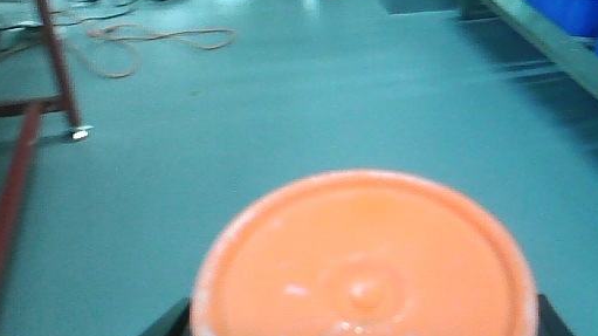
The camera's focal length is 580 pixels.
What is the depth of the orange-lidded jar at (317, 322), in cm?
8.9
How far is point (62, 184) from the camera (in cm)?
165.1
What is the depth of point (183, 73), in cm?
214.8
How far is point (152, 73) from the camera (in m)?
2.131
